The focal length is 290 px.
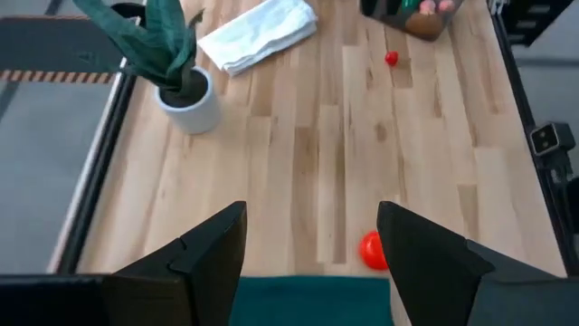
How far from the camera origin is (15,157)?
1.52 m

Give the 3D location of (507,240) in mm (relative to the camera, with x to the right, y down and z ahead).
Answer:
(335, 116, 448)

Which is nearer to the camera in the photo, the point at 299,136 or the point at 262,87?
the point at 299,136

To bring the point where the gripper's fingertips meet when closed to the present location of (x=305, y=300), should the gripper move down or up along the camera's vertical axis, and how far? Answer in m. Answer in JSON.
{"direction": "down", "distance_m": 0.172}

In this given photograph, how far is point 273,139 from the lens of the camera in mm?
523

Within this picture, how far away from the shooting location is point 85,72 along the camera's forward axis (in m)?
1.73

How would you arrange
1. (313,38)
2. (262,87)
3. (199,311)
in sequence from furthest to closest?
(313,38), (262,87), (199,311)

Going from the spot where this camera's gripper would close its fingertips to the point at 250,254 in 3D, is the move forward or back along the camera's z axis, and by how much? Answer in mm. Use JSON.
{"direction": "forward", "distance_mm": 337}

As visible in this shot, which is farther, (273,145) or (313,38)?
(313,38)

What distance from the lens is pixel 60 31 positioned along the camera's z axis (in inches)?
73.58

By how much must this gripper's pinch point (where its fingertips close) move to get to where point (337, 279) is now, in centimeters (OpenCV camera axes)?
(5.8, 14.6, 31.6)

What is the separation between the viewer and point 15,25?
1901 mm

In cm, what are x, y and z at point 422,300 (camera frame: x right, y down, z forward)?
(3.5, 3.6, 7.8)

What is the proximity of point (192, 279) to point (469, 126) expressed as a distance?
583 millimetres

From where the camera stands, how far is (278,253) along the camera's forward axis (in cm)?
44.6

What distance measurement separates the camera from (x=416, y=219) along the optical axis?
88 mm

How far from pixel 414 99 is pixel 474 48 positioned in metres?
0.19

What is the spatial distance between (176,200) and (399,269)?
1.487ft

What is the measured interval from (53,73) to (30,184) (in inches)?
27.94

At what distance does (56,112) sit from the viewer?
63.76 inches

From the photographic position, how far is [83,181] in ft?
1.60

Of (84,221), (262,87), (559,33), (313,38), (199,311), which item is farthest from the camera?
(559,33)

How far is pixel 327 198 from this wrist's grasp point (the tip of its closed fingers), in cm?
37.4

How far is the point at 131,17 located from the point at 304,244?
592 millimetres

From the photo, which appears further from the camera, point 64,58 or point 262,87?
point 64,58

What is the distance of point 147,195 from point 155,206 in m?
0.03

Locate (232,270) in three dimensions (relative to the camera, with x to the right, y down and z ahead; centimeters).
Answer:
(-1.7, 3.1, 8.6)
